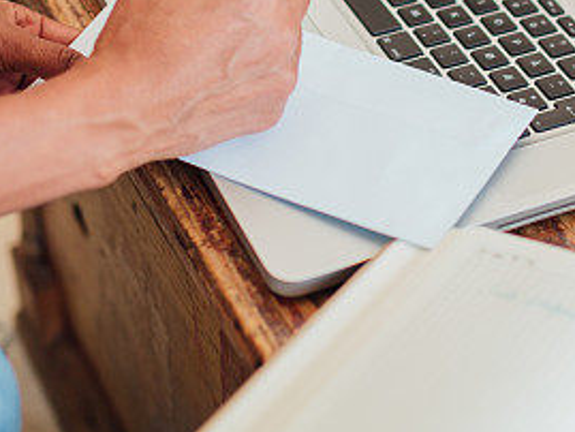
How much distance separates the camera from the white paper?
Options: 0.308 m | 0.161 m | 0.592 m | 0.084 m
0.592 m

